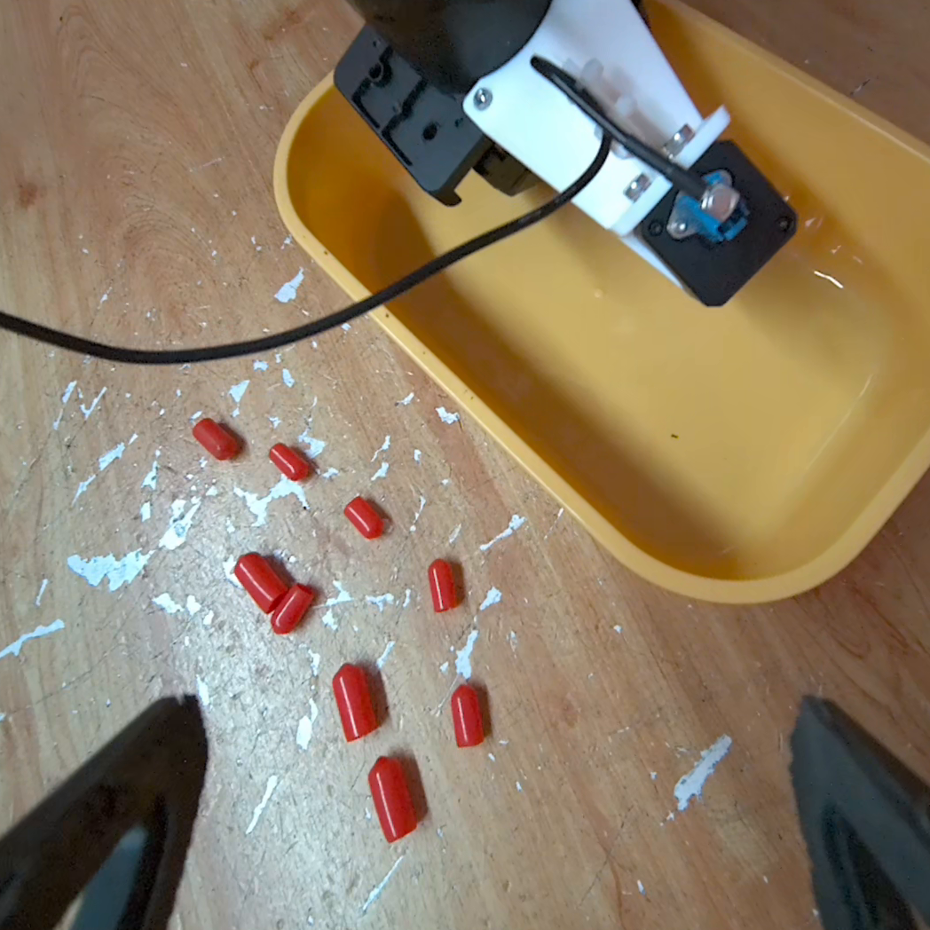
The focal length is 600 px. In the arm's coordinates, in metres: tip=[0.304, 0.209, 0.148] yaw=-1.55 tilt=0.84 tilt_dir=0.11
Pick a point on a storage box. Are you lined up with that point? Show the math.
Storage box: at (688, 402)
Where the gripper would land if it went straight down: (545, 687)
Offset right in the image ≈ 0.061 m
Offset up in the image ≈ 0.102 m
Image right, in the arm's axes = (cos(yaw), sin(yaw)) = (cos(-1.55), sin(-1.55)) = (0.021, -1.000)
Image up, in the arm's axes = (-sin(yaw), cos(yaw)) = (1.000, 0.021)
Move = offset right × image right + offset up × image up = 0.061 × (0.021, -1.000) + 0.102 × (1.000, 0.021) = (0.103, -0.059) m
Target = tip + move = (0.304, 0.209) + (0.103, -0.059) = (0.407, 0.150) m
Length of the move = √(0.103² + (-0.059)²) = 0.119 m
Lined up (within 0.02 m)? 0.119 ≥ 0.02, so no
